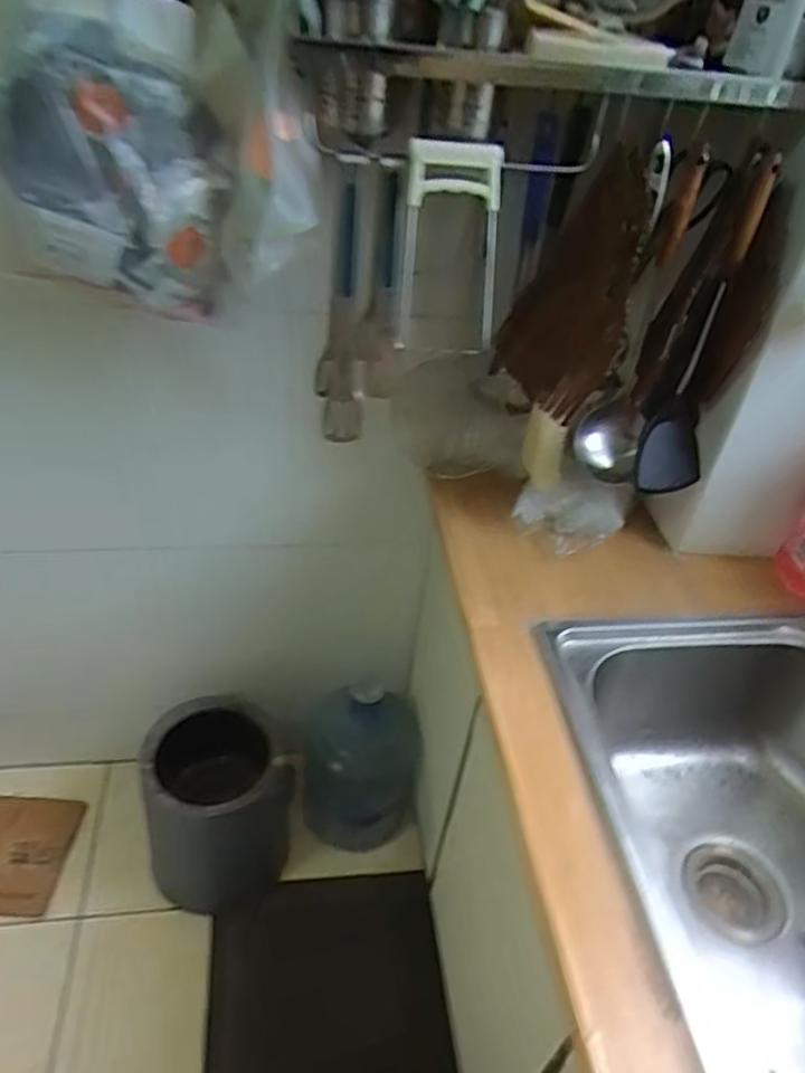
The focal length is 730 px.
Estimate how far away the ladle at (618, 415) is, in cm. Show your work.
Edge pixels: (685, 160), (607, 483)
Physical span: about 35.5 cm
Span in the image = sqrt((685 - 607)^2 + (483 - 160)^2) = 332 px
Distance from the camera = focal length * physical span / span in the image = 730 * 35.5 / 332 = 78.1 cm
